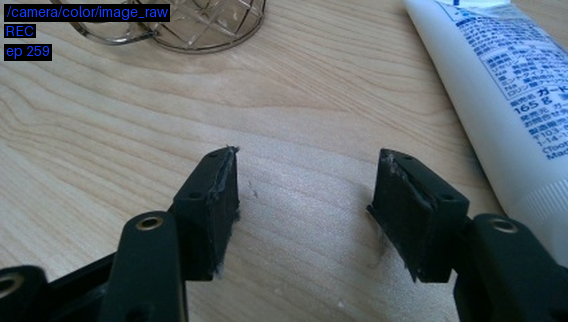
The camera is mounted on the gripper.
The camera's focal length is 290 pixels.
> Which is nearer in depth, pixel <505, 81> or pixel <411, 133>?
pixel <505, 81>
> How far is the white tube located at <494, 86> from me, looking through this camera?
10 cm
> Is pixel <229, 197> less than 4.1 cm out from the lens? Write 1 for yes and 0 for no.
0
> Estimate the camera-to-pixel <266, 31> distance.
16 cm
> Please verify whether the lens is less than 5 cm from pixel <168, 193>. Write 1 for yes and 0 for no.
0
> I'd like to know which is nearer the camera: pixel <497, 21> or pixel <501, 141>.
pixel <501, 141>
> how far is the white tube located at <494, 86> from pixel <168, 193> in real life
12 cm
